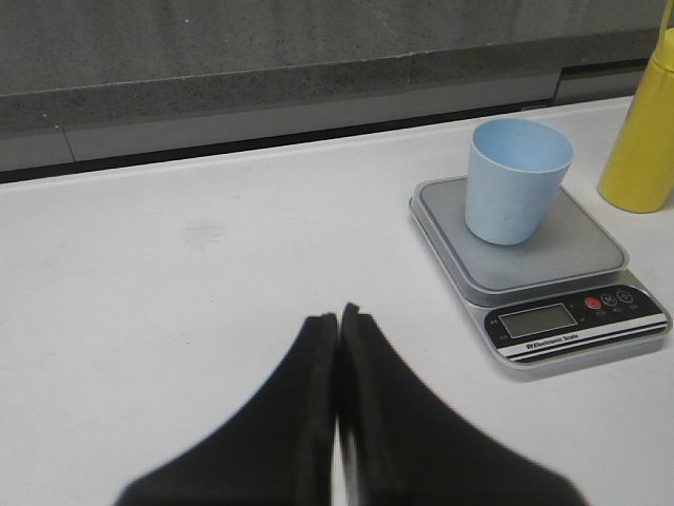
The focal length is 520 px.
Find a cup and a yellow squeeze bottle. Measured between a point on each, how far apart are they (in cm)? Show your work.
Cup: at (520, 157), depth ~ 42.7 cm
Yellow squeeze bottle: at (637, 178), depth ~ 49.4 cm
Gap in the image plane ~ 13.4 cm
Depth gap = 49.4 - 42.7 = 6.7 cm
Straight-line distance = sqrt(gap in the image plane**2 + depth gap**2) = sqrt(13.4**2 + 6.7**2) = 15.0 cm
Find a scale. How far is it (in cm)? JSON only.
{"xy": [555, 297], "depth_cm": 40.9}
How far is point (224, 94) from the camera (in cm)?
54.0
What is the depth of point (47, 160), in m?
0.549
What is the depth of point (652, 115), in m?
0.459
